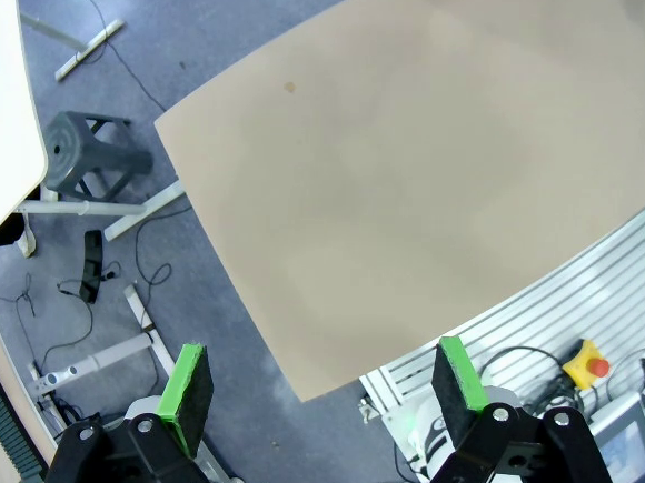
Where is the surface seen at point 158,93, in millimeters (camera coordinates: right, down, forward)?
(-756, -681, 1670)

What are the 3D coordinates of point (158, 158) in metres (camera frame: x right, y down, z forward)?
(-0.737, -0.374, 1.686)

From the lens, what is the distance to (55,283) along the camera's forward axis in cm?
182.1

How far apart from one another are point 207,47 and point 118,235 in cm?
96.3

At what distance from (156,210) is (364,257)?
128.2cm

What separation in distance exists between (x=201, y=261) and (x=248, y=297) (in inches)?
41.19

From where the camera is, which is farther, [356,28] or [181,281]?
[181,281]

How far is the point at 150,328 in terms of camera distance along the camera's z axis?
165.2 centimetres

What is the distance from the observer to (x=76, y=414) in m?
1.849

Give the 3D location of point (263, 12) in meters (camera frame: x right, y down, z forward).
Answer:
(-0.263, -1.011, 1.572)

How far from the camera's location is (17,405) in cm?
82.1

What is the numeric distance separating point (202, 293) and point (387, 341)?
3.903 ft

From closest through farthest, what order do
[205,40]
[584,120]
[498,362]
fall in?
1. [584,120]
2. [498,362]
3. [205,40]

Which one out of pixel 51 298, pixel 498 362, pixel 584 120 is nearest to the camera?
pixel 584 120

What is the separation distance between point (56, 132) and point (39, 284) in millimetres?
1000

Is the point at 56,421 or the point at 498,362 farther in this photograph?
the point at 56,421

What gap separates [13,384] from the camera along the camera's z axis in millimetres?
821

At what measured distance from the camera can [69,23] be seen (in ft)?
5.806

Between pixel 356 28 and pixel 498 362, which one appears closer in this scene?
pixel 356 28

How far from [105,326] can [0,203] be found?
112.4 centimetres

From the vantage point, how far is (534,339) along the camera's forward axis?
741mm

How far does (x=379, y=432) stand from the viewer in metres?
1.573

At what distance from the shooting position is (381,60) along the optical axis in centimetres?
64.0
